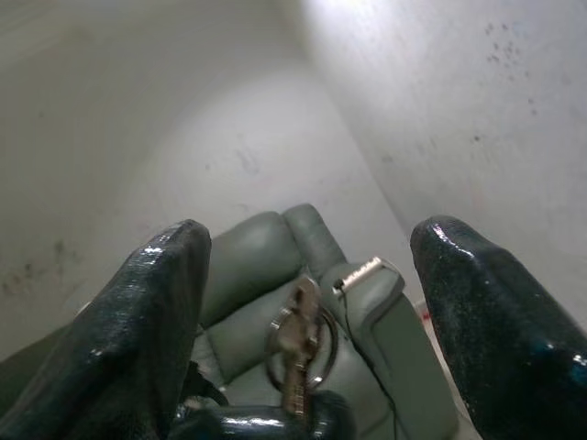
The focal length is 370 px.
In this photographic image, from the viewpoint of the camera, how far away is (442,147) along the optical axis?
1.080 meters

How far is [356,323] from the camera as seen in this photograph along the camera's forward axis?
1029 millimetres

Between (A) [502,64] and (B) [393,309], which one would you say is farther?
(B) [393,309]

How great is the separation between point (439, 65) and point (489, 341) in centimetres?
98.8

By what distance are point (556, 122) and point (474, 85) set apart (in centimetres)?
21.3

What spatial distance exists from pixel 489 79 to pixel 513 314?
0.869 metres

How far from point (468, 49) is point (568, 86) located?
0.243m

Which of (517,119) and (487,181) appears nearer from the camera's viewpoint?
(517,119)

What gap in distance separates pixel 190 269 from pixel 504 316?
6.2 centimetres

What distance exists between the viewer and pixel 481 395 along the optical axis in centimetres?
6.9

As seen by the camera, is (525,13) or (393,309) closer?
(525,13)

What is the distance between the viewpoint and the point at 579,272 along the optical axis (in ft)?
2.663

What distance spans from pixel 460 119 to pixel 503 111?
0.148 metres

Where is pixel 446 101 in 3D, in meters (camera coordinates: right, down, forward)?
(0.391, -0.300, 0.953)

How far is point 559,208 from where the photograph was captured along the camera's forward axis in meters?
0.775

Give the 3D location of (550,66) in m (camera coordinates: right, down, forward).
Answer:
(0.436, -0.258, 0.628)

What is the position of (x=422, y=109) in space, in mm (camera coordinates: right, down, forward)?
(375, -318, 1086)

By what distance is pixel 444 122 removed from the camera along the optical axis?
100.7 cm

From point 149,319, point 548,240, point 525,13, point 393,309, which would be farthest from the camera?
point 393,309

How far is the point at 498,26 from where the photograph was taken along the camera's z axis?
0.690m

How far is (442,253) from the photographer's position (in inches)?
3.26

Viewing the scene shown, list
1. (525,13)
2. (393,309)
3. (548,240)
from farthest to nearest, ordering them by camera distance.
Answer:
(393,309) → (548,240) → (525,13)

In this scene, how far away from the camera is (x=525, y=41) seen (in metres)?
0.650
